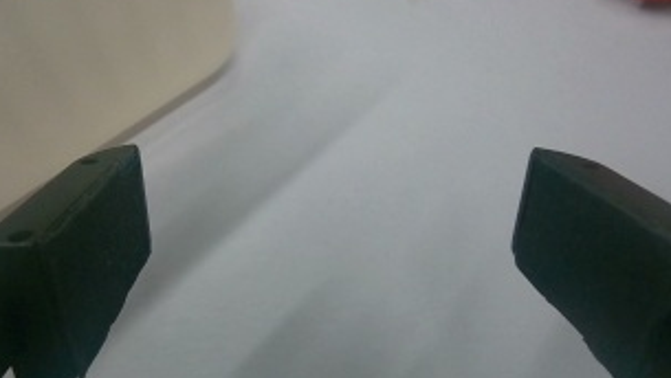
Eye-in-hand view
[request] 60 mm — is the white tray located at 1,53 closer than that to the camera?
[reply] No
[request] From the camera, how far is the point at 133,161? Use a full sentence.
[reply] The camera sees the point at 133,161 at a depth of 92 mm.
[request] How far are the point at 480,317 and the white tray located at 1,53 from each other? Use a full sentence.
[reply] The vector from the point at 480,317 to the white tray located at 1,53 has a length of 143 mm.
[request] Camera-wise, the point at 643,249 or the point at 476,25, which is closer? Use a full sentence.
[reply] Checking the point at 643,249 against the point at 476,25, the one with less depth is the point at 643,249.
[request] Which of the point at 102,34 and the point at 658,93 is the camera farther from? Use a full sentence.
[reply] Of the two, the point at 102,34 and the point at 658,93, the farther is the point at 658,93.
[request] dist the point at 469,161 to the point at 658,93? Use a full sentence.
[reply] The point at 658,93 lies at a distance from the point at 469,161 of about 82 mm.
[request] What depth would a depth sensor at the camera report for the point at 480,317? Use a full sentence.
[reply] In this image, the depth of the point at 480,317 is roughly 134 mm.
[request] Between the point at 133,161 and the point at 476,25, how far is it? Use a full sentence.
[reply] The distance of the point at 476,25 from the point at 133,161 is about 168 mm.
